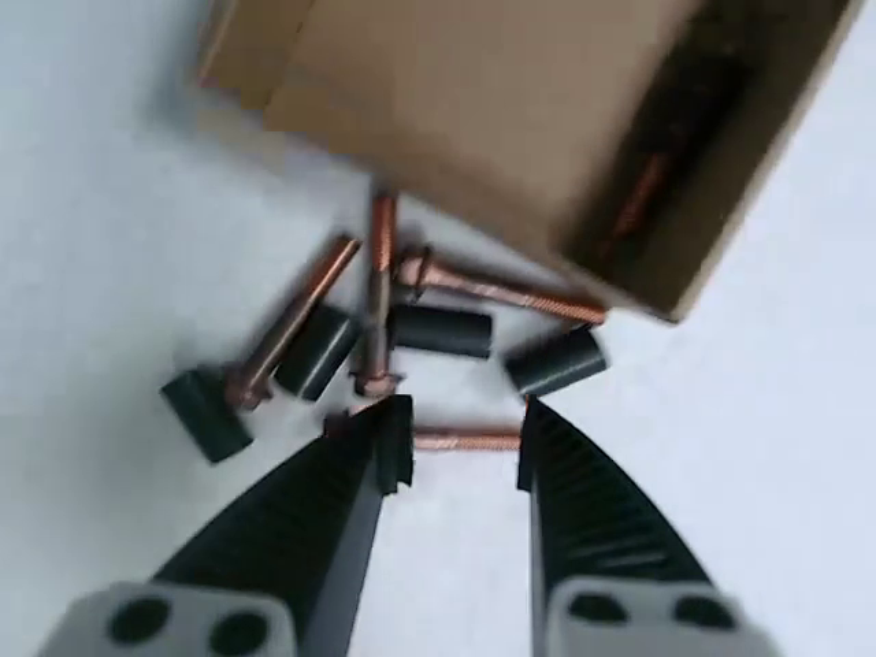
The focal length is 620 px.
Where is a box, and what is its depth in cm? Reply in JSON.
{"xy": [452, 95], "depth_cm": 21.4}
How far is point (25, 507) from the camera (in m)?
0.235
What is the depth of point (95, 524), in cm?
23.6
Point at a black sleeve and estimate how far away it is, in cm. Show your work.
Pixel: (553, 363)
Edges: (510, 380), (599, 343)
Span in the image = sqrt((599 - 510)^2 + (380 - 343)^2) = 96 px
Real span: about 3.3 cm
Distance = focal length * real span / span in the image = 620 * 3.3 / 96 = 21.3 cm
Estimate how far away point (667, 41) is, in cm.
21.3
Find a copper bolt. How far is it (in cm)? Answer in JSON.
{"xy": [641, 193], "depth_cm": 21.1}
